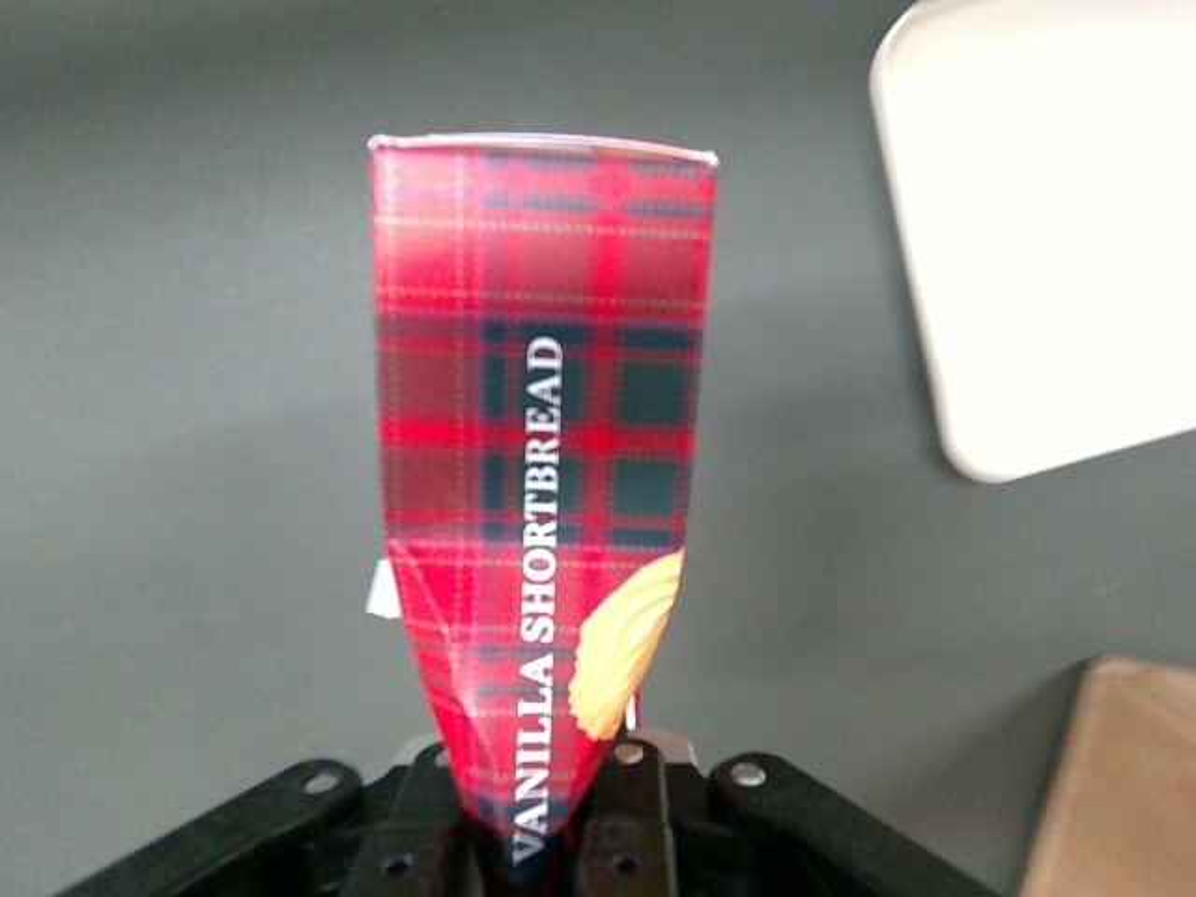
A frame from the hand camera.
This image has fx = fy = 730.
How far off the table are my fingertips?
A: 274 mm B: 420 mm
A
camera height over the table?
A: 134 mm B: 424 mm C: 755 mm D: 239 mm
B
